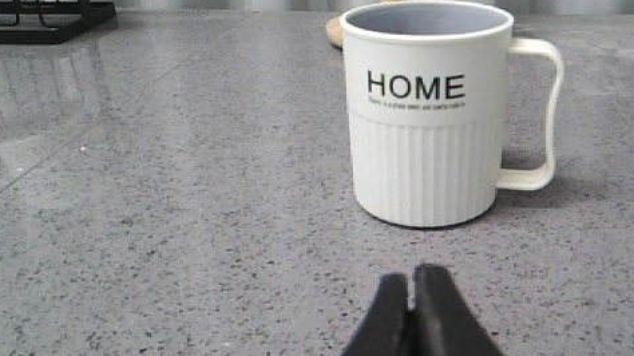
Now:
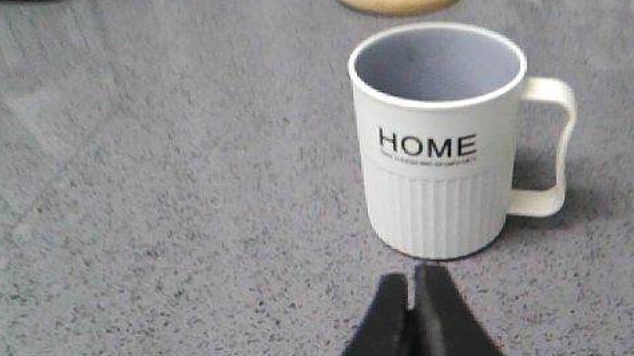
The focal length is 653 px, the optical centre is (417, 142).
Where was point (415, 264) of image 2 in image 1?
[401, 233]
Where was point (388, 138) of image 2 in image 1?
[377, 81]
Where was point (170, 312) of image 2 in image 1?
[141, 266]
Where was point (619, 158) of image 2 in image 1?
[610, 157]
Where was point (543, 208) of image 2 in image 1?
[533, 181]
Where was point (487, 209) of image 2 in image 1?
[475, 171]
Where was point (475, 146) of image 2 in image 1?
[463, 89]
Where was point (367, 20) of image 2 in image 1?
hidden
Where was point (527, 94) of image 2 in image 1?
[515, 47]
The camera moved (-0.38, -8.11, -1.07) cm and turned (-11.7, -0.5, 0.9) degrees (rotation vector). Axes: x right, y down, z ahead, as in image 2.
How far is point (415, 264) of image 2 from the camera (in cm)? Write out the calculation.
Same point in image 1: (401, 233)
Lens distortion: small
With the camera's turn undone = (401, 233) rotated by (11.7, 0.5, -0.9) degrees = (407, 99)
Shift in y = 99 - 264 = -165 px
Pixels from centre = 99 - 142 = -43 px
Depth = (focal length * move down - pixels from centre * move ahead) / shift = (653 * (-8.11) - (-43) * (-1.07)) / (-165) = (-5295.83 - 46.01) / (-165) = -5341.84 / (-165) = 32.4 cm
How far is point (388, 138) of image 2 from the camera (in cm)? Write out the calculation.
Same point in image 1: (377, 81)
Lens distortion: small
With the camera's turn undone = (377, 81) rotated by (11.7, 0.5, -0.9) degrees = (379, -57)
Shift in y = -57 - 138 = -195 px
Pixels from centre = -57 - 142 = -199 px
Depth = (focal length * move down - pixels from centre * move ahead) / shift = (653 * (-8.11) - (-199) * (-1.07)) / (-195) = (-5295.83 - 212.93) / (-195) = -5508.76 / (-195) = 28.3 cm
